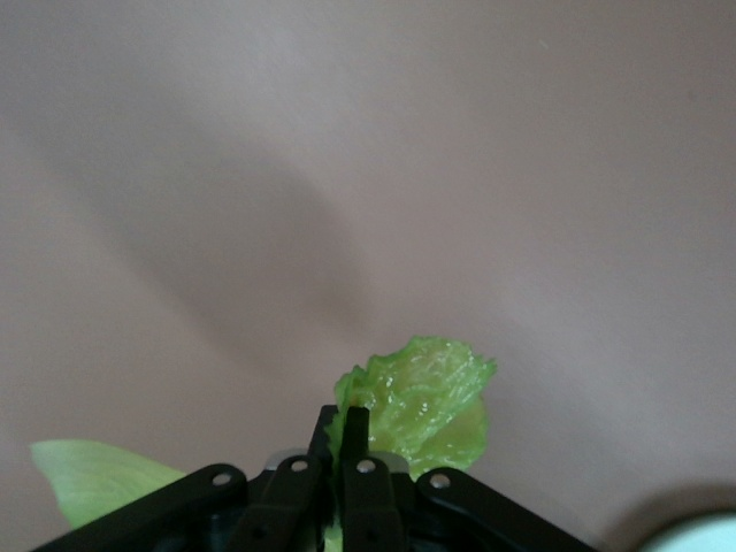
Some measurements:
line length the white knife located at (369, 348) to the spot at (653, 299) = not in frame
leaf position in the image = (420, 403)
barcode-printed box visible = nope
